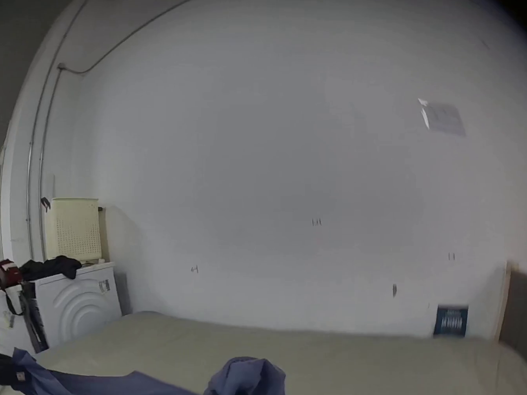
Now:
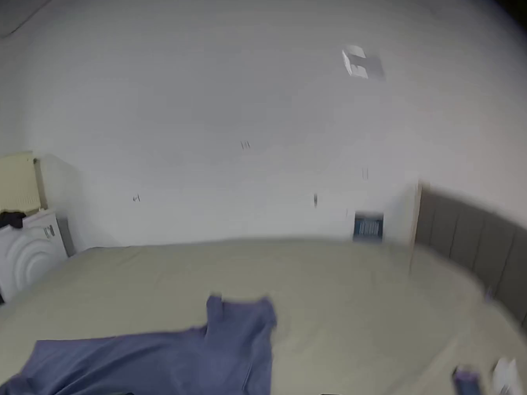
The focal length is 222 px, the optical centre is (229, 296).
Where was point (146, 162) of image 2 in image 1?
[205, 232]
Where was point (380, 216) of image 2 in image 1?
[464, 308]
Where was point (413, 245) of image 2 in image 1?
[496, 344]
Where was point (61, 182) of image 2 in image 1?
[123, 237]
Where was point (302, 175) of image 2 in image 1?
[379, 259]
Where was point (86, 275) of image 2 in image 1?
[123, 348]
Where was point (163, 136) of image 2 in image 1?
[224, 205]
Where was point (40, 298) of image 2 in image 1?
[71, 359]
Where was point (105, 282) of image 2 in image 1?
[136, 365]
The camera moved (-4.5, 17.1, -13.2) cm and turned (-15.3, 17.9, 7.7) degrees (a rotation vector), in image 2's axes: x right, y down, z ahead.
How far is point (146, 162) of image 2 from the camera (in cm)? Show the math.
Same point in image 1: (205, 232)
Lens distortion: too large to triangulate
Estimated depth: about 101.7 cm
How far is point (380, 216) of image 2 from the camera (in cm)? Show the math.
Same point in image 1: (464, 308)
Lens distortion: too large to triangulate
Estimated depth: about 98.2 cm
